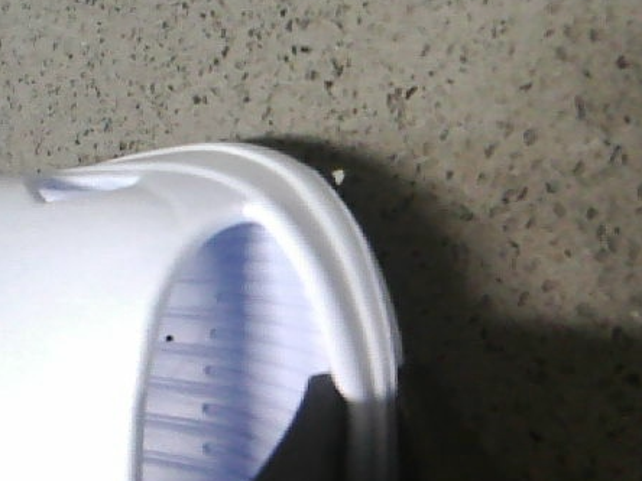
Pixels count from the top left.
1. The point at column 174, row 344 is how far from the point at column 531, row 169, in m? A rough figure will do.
Looks like 0.08 m.
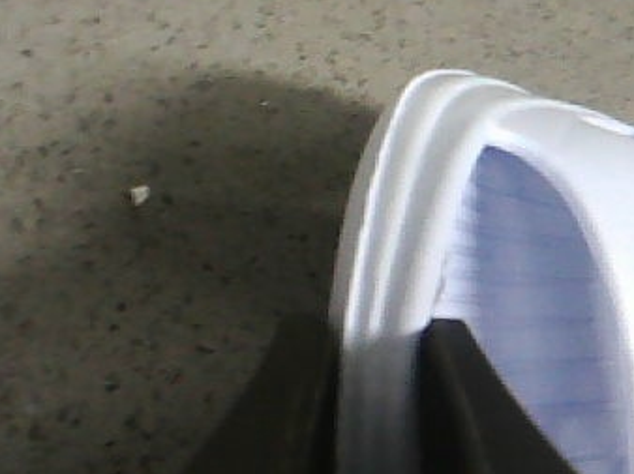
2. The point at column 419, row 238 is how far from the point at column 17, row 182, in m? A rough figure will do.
Looks like 0.09 m.
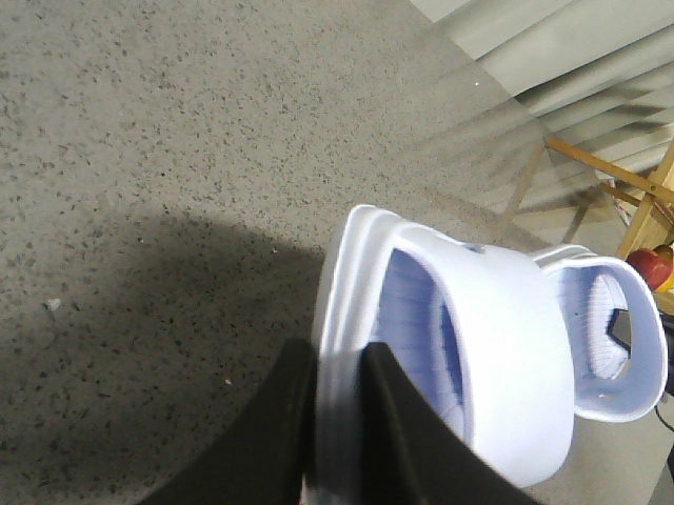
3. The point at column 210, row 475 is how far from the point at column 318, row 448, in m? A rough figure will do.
Looks like 0.04 m.
